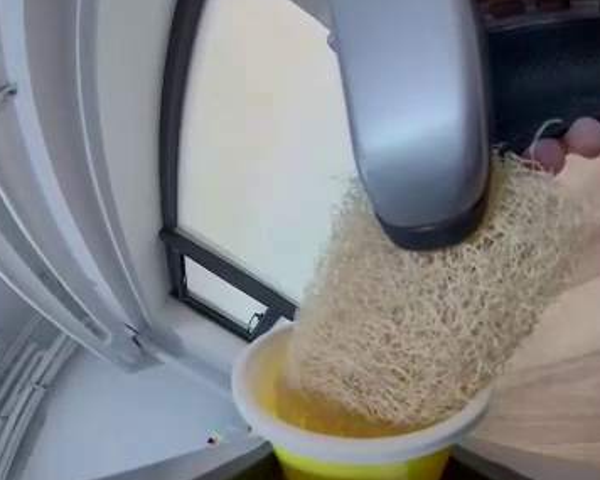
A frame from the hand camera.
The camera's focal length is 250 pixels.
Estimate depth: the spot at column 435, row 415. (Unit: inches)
1.9

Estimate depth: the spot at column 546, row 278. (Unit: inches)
1.9

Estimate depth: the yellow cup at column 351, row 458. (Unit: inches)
1.3

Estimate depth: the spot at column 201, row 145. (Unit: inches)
46.2

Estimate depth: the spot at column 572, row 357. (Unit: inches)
5.0

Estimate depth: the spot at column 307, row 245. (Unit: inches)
51.0

